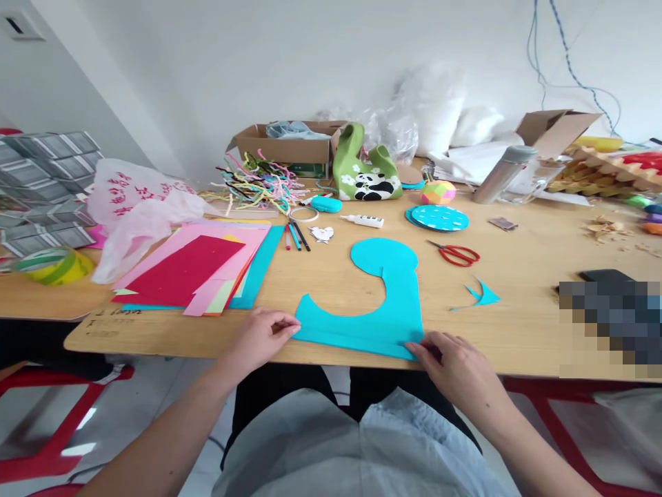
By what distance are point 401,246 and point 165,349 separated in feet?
1.695

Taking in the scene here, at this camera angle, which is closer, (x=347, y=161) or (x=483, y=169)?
(x=347, y=161)

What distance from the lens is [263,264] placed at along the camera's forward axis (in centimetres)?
46.8

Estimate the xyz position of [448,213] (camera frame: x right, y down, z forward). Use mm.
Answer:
(328, -127, 616)

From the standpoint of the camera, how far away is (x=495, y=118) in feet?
2.957

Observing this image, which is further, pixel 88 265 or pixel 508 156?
pixel 508 156

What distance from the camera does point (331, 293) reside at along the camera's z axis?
40.9 cm

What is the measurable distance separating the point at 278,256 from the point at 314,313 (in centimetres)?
19.5

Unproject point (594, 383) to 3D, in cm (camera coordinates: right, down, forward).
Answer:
(74.8, 51.0, 64.1)

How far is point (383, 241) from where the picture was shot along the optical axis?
538 millimetres

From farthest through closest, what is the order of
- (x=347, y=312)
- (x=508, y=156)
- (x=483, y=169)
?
(x=483, y=169) → (x=508, y=156) → (x=347, y=312)

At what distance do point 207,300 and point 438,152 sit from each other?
115.7cm

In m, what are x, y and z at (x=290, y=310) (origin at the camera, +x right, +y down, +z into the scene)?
(-0.073, 0.147, 0.382)

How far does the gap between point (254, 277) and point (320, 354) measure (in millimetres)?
224

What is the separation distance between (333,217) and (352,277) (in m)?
0.266

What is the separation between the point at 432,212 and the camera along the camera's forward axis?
622 mm

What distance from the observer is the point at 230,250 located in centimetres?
49.6

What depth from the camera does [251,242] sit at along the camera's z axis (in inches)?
20.33

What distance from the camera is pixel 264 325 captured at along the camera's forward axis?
0.961ft

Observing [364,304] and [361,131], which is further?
[361,131]

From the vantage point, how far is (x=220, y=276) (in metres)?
0.433

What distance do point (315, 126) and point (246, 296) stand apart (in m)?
0.922

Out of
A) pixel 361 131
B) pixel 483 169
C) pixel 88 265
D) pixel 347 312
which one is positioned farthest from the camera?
pixel 483 169
